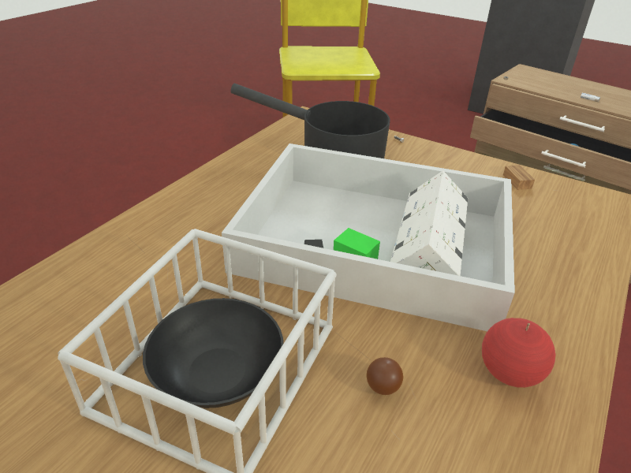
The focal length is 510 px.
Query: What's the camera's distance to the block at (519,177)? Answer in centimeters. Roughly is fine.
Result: 99 cm
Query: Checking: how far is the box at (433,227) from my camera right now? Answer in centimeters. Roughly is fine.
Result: 71 cm
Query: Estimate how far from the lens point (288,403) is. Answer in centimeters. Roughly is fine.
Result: 58 cm
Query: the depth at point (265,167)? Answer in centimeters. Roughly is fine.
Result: 104 cm
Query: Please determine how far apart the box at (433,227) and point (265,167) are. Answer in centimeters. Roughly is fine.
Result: 44 cm
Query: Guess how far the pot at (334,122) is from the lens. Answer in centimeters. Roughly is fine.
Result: 111 cm
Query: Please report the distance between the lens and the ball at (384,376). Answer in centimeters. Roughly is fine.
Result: 58 cm
